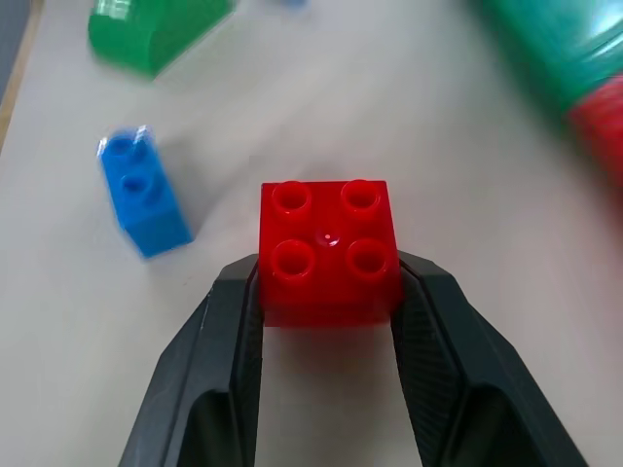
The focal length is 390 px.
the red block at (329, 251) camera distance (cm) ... 8.4
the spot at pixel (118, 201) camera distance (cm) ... 10.2
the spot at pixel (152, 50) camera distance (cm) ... 14.8
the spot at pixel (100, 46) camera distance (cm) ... 15.0
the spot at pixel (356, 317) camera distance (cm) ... 8.6
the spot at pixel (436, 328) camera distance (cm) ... 6.5
